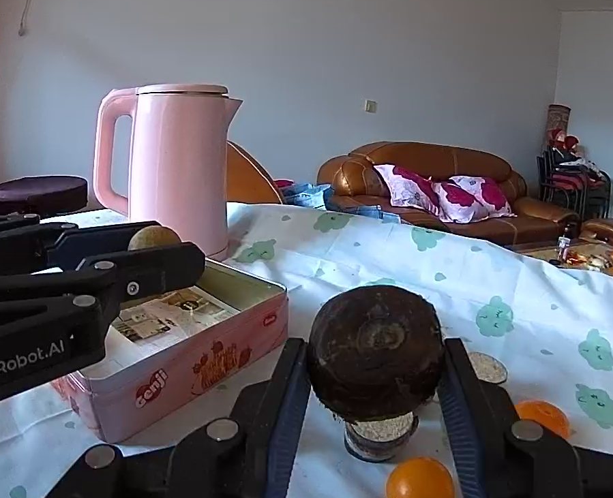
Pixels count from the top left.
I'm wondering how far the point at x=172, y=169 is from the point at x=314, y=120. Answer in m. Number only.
2.509

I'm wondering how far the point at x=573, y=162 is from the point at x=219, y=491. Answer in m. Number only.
4.469

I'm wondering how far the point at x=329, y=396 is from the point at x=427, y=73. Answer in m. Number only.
3.535

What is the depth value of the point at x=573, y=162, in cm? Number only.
352.4

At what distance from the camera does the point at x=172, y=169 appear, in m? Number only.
0.487

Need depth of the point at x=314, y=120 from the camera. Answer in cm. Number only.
285.3

